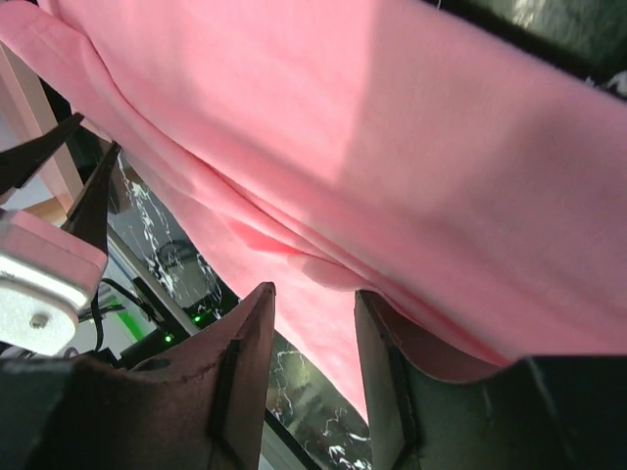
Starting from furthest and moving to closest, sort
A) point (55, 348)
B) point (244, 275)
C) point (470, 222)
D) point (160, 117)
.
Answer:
point (244, 275) > point (160, 117) > point (55, 348) > point (470, 222)

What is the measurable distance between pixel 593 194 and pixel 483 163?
23 millimetres

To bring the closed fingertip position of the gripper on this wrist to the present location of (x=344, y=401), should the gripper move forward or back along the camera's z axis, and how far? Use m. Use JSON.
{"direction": "forward", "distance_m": 0.078}

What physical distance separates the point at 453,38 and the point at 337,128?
0.044 meters

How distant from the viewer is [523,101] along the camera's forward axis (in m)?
0.077

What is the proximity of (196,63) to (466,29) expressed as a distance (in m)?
0.112

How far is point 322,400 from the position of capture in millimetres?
252

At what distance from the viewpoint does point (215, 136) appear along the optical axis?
0.157 meters

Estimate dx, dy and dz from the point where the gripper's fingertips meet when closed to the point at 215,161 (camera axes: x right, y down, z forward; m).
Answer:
(-0.040, -0.052, 0.009)

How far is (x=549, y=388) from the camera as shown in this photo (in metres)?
0.033

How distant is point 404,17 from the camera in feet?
0.285

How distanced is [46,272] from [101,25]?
132mm

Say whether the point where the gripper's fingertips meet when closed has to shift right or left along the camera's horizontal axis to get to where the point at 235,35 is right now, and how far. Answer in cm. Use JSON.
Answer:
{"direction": "left", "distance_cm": 2.6}

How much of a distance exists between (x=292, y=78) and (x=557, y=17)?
0.073m

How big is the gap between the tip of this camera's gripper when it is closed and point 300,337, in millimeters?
53

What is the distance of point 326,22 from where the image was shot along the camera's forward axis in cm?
10.1

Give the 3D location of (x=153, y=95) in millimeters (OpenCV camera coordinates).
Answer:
(-77, -67, 178)

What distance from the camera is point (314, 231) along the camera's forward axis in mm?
141

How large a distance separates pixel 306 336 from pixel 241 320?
0.091 metres

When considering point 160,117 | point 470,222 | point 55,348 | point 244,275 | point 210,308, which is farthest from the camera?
point 210,308

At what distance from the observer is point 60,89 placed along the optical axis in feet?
0.703

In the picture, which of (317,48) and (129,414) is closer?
(129,414)

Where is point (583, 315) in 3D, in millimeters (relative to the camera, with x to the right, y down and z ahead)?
(63, 18, 90)

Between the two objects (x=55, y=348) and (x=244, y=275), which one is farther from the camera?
(x=244, y=275)

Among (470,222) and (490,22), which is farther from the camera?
(470,222)

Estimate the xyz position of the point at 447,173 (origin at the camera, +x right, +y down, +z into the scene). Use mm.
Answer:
(33, -17, 98)

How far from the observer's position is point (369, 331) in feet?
0.348
